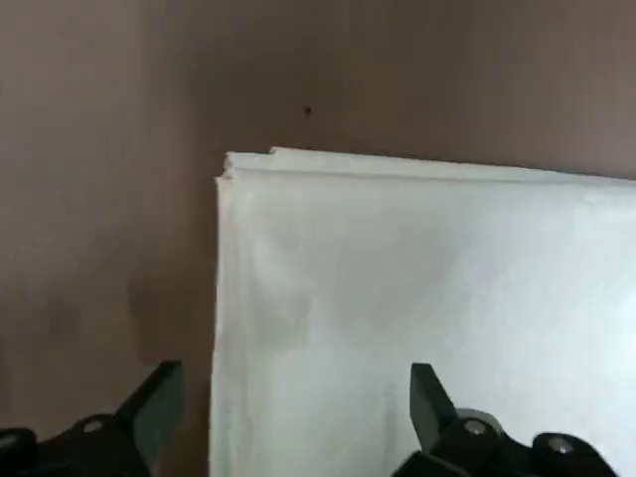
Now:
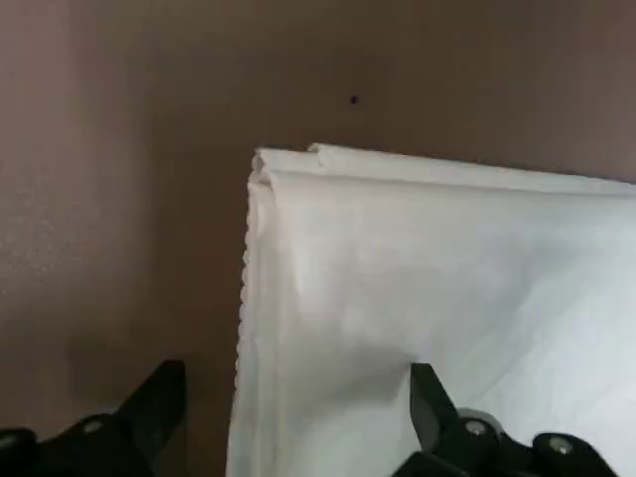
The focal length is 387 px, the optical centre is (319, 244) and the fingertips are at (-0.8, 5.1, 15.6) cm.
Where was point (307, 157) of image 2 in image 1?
[266, 157]
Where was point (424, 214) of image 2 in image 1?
[366, 201]
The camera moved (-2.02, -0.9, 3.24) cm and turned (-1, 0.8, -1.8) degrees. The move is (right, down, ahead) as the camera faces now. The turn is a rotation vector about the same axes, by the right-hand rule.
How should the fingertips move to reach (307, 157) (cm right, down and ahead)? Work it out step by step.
In image 1: (266, 157)
Lens distortion: small
Without the rotation = (266, 157) rotated by (1, -0.8, 1.8) degrees = (263, 148)
Shift in x = 263 - 307 = -44 px
Pixels from centre = 263 - 319 = -56 px
Depth = (focal length * move right - pixels from centre * move ahead) / shift = (387 * (-2.02) - (-56) * 3.24) / (-44) = (-781.74 - (-181.44)) / (-44) = -600.3 / (-44) = 13.6 cm
Right of the camera = (x - centre x) * depth / focal length = (307 - 319) * 13.6 / 387 = -0.4 cm
Down from the camera = (y - centre y) * depth / focal length = (157 - 244) * 13.6 / 387 = -3.1 cm
Offset = (right, down, depth) - fingertips = (-0.4, -3.1, 13.6) - (-0.8, 5.1, 15.6) = (0.4, -8.2, -2.0) cm
Is that point where the fingertips would close? no
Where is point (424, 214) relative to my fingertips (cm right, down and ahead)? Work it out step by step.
In image 1: (366, 201)
Lens distortion: small
Without the rotation = (366, 201) rotated by (1, -0.8, 1.8) degrees = (362, 196)
Shift in x = 362 - 424 = -62 px
Pixels from centre = 362 - 319 = 43 px
Depth = (focal length * move right - pixels from centre * move ahead) / shift = (387 * (-2.02) - 43 * 3.24) / (-62) = (-781.74 - 139.32) / (-62) = -921.06 / (-62) = 14.9 cm
Right of the camera = (x - centre x) * depth / focal length = (424 - 319) * 14.9 / 387 = 4.0 cm
Down from the camera = (y - centre y) * depth / focal length = (214 - 244) * 14.9 / 387 = -1.2 cm
Offset = (right, down, depth) - fingertips = (4.0, -1.2, 14.9) - (-0.8, 5.1, 15.6) = (4.8, -6.3, -0.7) cm
Is that point where the fingertips would close? no
